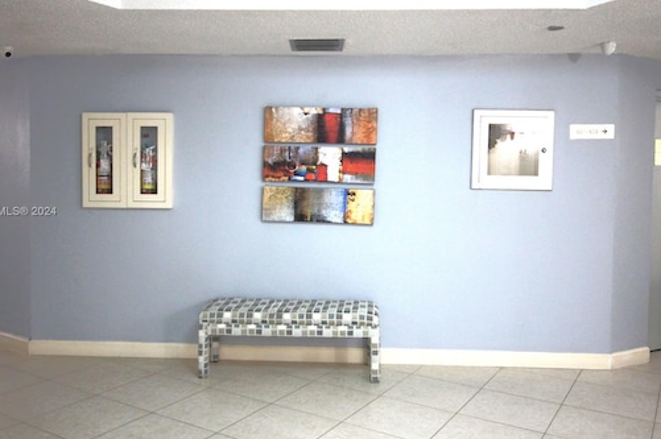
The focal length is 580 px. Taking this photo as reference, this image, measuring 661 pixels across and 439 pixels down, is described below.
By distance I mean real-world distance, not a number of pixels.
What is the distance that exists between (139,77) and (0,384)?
2725mm

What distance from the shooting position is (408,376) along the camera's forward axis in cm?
470

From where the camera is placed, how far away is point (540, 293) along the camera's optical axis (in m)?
4.96

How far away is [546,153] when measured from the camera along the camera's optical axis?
4.89 m

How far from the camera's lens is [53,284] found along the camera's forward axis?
16.6 feet

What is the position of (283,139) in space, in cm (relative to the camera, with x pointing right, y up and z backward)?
(-41, 69, -491)

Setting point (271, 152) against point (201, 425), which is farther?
point (271, 152)

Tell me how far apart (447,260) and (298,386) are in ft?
5.42

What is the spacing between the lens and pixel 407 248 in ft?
16.3

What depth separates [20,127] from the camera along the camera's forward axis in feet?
16.7

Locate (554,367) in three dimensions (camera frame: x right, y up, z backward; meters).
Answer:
(1.90, -1.25, -4.98)

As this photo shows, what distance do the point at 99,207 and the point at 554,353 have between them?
412 centimetres

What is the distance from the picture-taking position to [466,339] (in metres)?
5.00

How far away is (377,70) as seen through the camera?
4.90 m

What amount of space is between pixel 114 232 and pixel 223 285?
3.53 feet

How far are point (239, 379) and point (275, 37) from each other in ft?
8.73

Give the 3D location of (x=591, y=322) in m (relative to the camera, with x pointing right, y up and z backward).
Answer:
(2.20, -0.87, -4.96)

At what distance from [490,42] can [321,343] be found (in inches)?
110

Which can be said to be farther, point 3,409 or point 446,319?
point 446,319

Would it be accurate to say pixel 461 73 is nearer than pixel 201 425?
No

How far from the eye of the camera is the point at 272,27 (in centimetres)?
397
